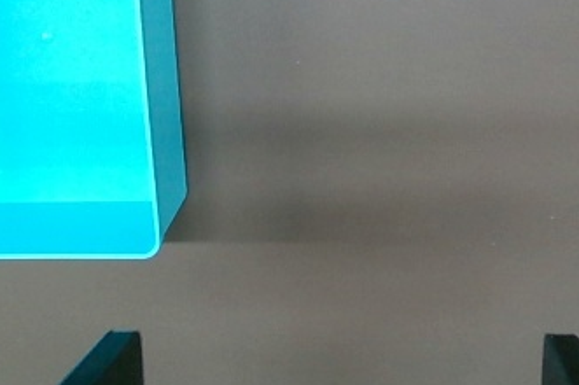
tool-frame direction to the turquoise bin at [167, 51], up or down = up
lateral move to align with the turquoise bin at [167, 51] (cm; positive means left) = 17.3
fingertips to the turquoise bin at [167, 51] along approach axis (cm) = 40.2
